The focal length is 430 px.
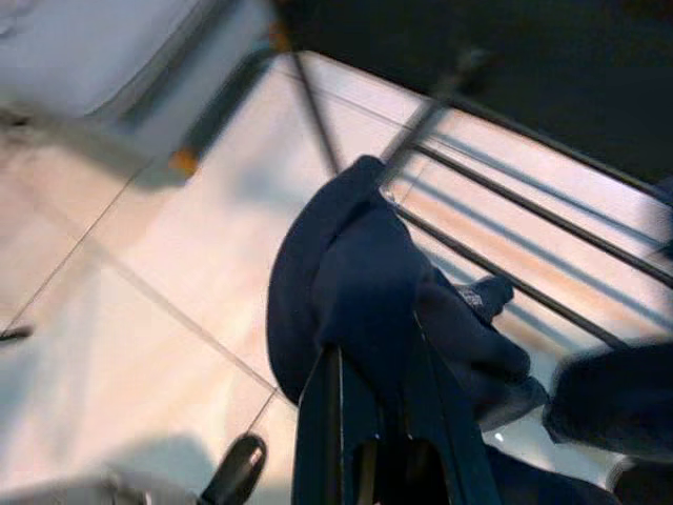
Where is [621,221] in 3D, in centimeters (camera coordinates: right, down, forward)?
(47.5, -4.4, 70.8)

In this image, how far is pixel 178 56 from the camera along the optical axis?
71.7cm

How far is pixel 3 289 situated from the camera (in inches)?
35.90

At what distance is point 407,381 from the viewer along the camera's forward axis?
7.9 cm

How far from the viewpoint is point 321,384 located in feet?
0.257

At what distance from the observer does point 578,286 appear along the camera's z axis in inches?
27.17

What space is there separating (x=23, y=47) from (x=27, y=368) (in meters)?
0.596

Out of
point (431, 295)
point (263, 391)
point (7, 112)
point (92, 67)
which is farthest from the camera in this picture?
point (7, 112)

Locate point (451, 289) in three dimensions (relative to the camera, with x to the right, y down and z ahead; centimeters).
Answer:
(3.7, 1.3, 13.6)

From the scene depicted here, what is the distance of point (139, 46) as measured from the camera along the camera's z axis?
63.9 centimetres

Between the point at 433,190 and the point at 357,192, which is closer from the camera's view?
the point at 357,192

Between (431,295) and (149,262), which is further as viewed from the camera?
(149,262)

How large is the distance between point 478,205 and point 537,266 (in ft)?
0.481

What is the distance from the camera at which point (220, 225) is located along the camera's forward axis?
0.875 metres

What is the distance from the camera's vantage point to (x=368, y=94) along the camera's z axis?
0.930 meters

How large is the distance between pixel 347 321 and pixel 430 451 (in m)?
0.028

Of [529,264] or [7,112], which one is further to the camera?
[7,112]

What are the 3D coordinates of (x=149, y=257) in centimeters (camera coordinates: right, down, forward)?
(-39.0, 2.0, 88.5)

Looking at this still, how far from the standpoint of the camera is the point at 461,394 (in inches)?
3.18

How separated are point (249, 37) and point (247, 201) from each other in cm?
33.3

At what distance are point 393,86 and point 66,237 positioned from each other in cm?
79.4

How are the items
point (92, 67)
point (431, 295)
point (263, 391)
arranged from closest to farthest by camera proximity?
1. point (431, 295)
2. point (92, 67)
3. point (263, 391)

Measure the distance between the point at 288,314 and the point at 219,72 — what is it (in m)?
0.836
